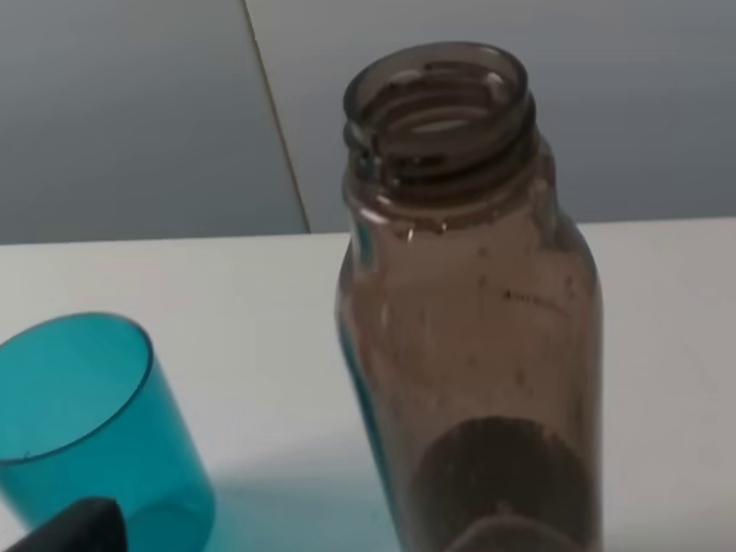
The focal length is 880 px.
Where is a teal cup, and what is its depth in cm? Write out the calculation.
Position in the image: (86, 441)
Endpoints: (7, 500), (184, 424)
Size in the image = sqrt((184 - 7)^2 + (500 - 424)^2) = 193 px
Actual size ≈ 6.2 cm
Depth = focal length * actual size / size in the image = 880 * 6.2 / 193 = 28.3 cm
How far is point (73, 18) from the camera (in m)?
0.571
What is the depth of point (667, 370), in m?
0.390
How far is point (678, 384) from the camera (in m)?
0.384
